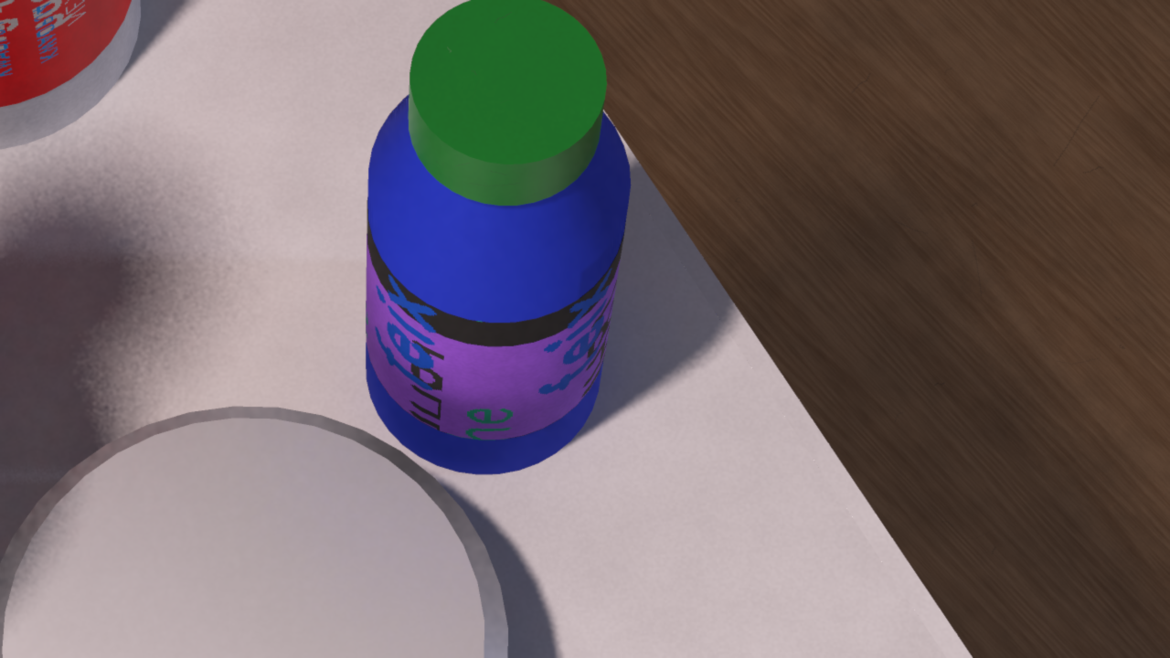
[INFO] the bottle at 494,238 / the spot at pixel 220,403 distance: 0.093 m
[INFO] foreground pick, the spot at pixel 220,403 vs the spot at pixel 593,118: the spot at pixel 593,118
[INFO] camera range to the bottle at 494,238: 0.520 m
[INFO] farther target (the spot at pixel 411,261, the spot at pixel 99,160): the spot at pixel 99,160
